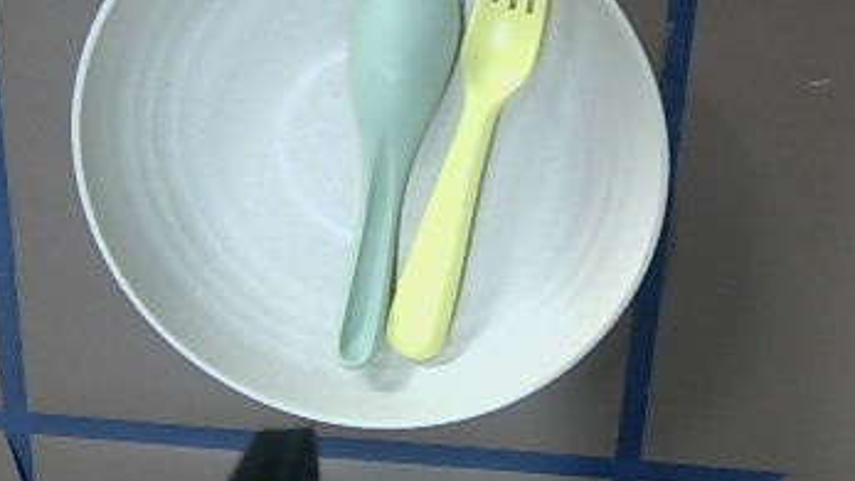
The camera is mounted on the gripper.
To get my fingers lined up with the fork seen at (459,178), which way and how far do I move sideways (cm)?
5.8cm left or so.

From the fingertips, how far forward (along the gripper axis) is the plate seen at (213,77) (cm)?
Roughly 24.3cm ahead of the tips.

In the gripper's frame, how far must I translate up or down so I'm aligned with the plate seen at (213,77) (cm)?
Move 2.2cm up.

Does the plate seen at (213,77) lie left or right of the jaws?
Left, as far as I can tell.

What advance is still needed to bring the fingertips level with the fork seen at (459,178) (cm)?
Around 24.2cm to go.

